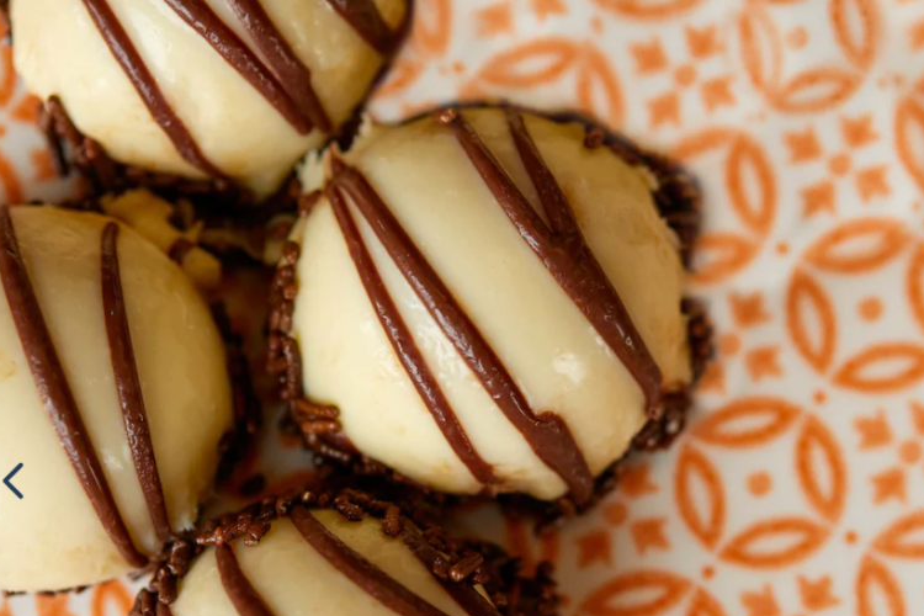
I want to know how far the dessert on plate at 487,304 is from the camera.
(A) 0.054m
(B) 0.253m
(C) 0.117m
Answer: (C) 0.117m
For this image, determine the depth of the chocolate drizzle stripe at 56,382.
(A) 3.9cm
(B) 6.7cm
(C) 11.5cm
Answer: (C) 11.5cm
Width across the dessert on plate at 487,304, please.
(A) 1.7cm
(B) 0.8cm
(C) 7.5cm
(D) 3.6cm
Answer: (D) 3.6cm
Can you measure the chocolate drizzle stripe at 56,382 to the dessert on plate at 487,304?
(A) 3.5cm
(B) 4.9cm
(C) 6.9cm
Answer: (A) 3.5cm
